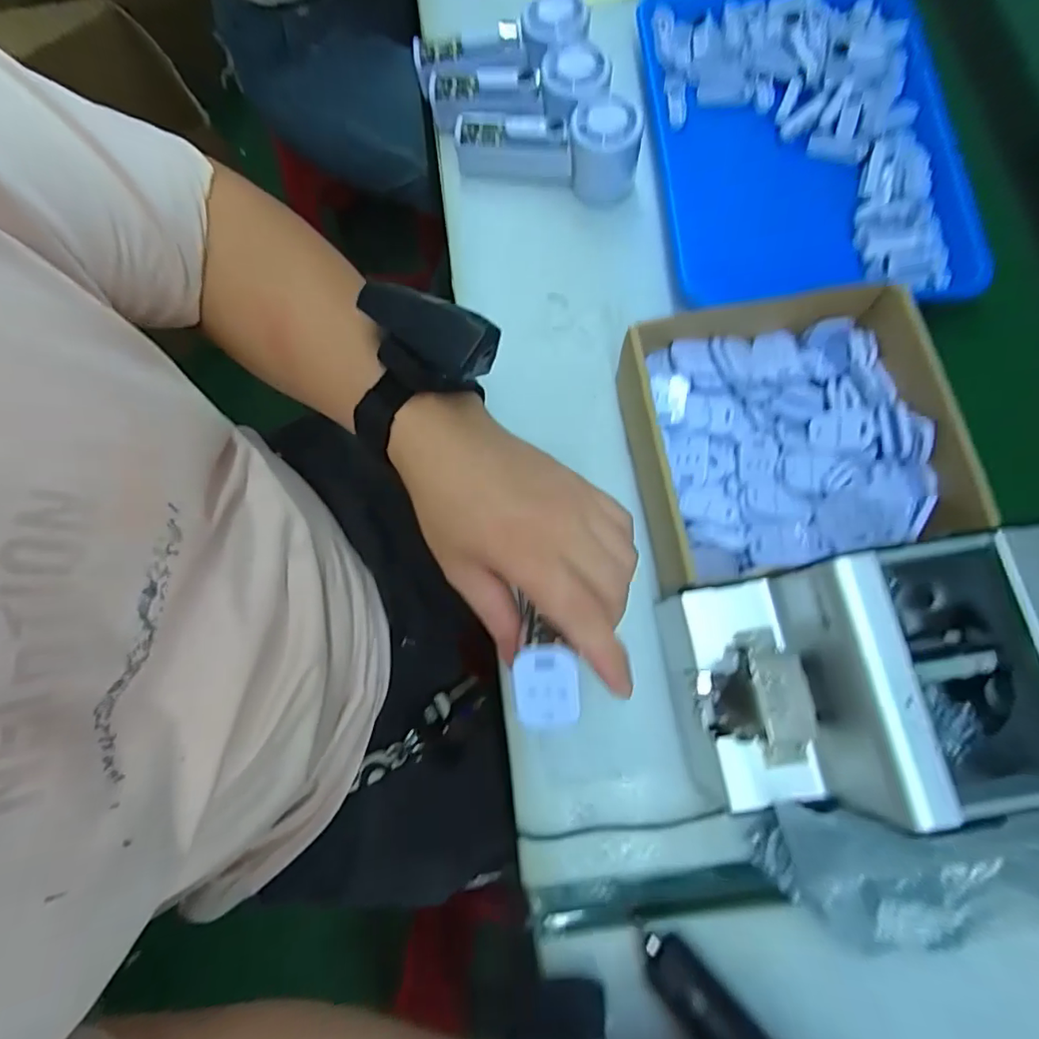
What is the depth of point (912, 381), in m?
0.358
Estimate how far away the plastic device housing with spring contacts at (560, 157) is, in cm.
45.4
